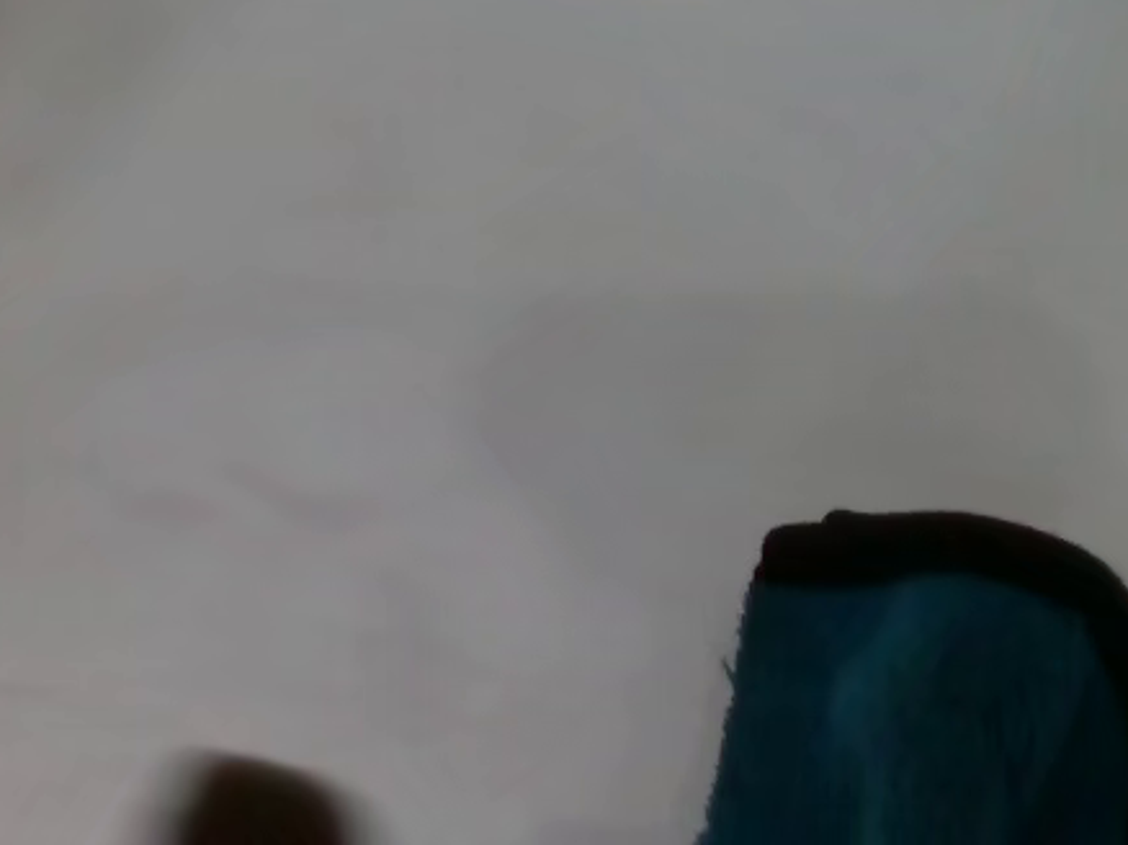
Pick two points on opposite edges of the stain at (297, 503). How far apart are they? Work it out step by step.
Physical span ~ 3.7 cm
Edge pixels: (223, 480), (365, 525)
Span in pixels = sqrt((365 - 223)**2 + (525 - 480)**2) = 149 px
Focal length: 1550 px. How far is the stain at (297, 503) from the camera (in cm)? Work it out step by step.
Depth = focal length * physical span / span in pixels = 1550 * 3.7 / 149 = 38.5 cm
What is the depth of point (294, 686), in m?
0.350
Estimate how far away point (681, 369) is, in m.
0.375
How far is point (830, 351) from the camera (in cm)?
37.3
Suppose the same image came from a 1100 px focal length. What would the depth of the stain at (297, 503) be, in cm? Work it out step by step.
Depth = focal length * physical span / span in pixels = 1100 * 3.7 / 149 = 27.3 cm
